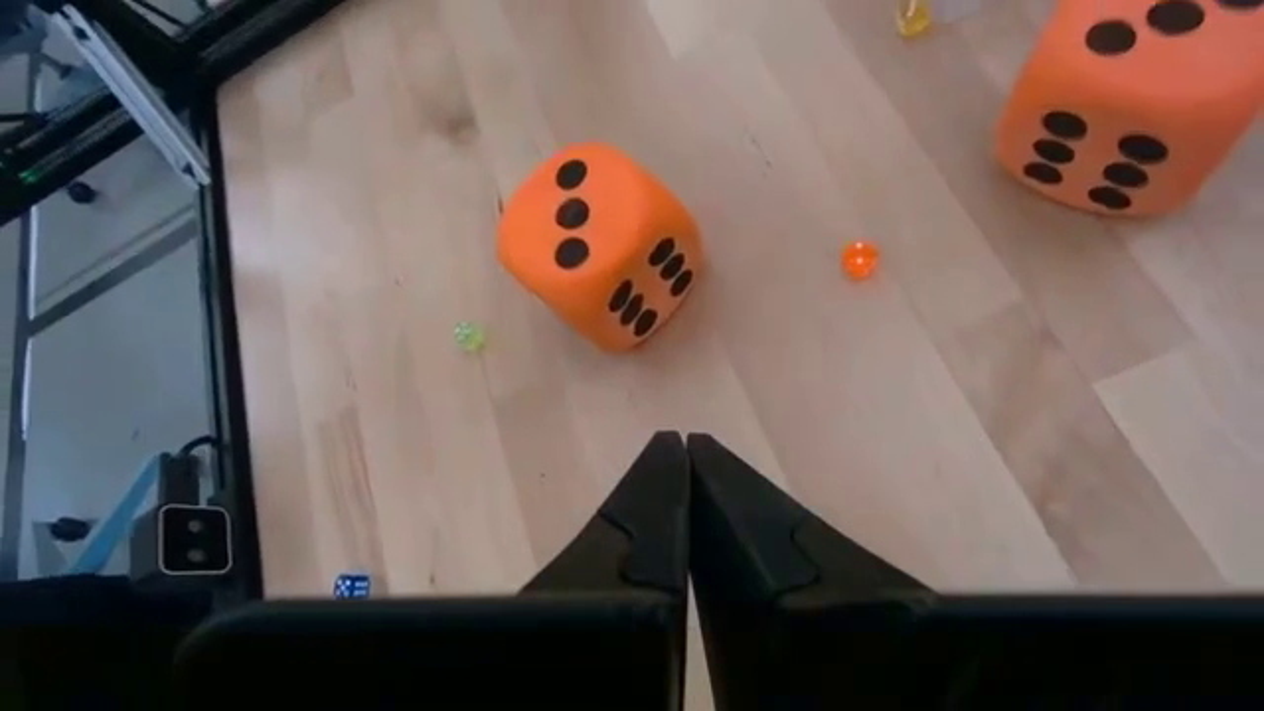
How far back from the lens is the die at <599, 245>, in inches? Around 11.4 inches
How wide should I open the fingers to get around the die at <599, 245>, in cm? Around 10.3 centimetres
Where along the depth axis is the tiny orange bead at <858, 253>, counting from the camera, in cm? Around 32.6 centimetres
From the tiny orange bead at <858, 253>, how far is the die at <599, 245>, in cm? Around 13.5 centimetres
